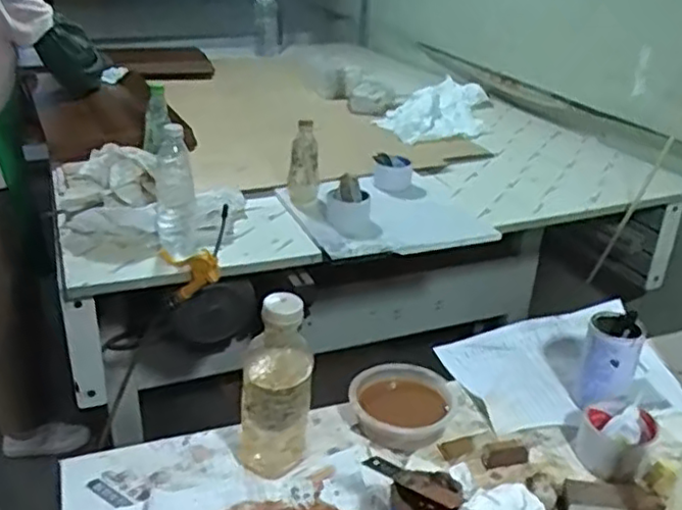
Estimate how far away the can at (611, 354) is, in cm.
86.7
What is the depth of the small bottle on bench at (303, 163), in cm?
138.3
